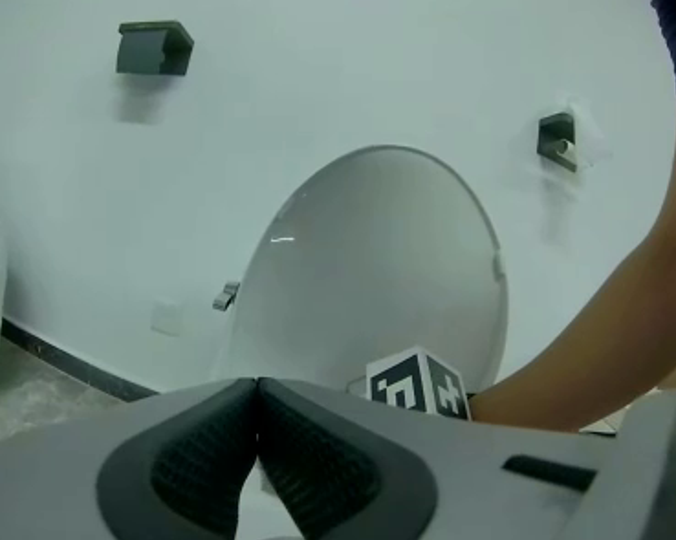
Estimate depth: the lid near column 376, row 257. Measure in millimetres. No need to be exact. Reply in plain English. Answer: Roughly 367 mm from the viewpoint.
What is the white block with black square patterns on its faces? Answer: A cube with printed markers
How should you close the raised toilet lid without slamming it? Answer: Hold its edge and lower it slowly.
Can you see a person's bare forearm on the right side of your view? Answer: Yes, a forearm reaches in from the right.
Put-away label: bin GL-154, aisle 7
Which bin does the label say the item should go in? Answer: Bin GL-154
